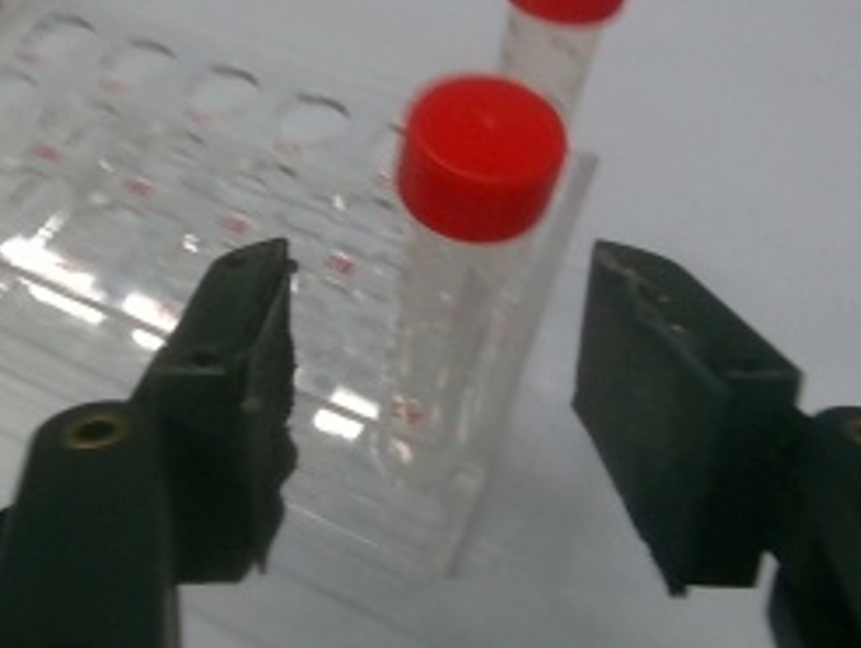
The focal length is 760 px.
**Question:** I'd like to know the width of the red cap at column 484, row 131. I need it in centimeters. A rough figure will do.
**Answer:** About 2 cm across.

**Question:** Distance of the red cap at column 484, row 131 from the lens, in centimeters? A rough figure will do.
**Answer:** I'd estimate 9 cm.

